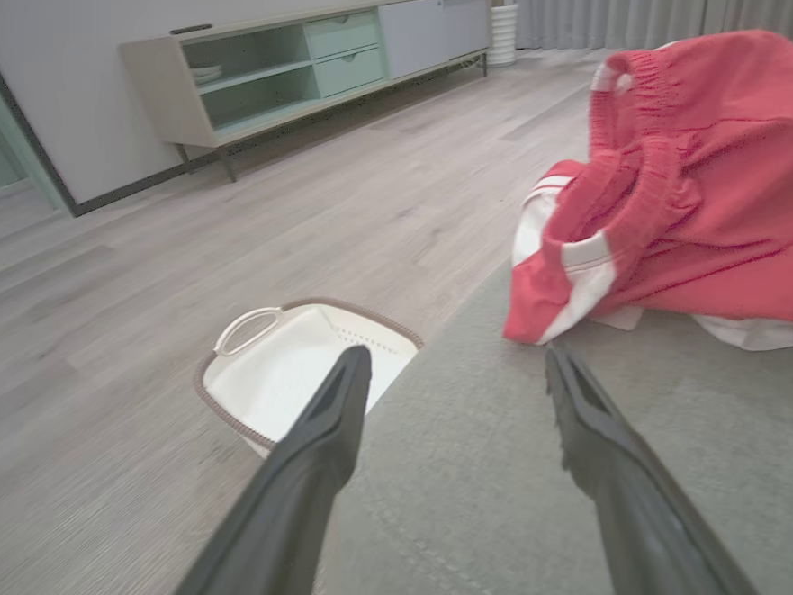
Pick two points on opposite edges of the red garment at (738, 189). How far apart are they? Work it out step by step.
True size ≈ 13.4 cm
Edge pixels: (738, 32), (738, 318)
Apparent size = 318 - 32 = 286 px
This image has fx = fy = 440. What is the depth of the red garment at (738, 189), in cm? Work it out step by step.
Distance = focal length × true size / apparent size = 440 × 13.4 / 286 = 20.6 cm
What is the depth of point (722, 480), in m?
0.182
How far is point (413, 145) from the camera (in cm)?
186.9
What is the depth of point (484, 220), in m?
1.238
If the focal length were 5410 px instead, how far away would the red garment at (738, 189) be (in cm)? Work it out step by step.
Distance = focal length × true size / apparent size = 5410 × 13.4 / 286 = 253.5 cm
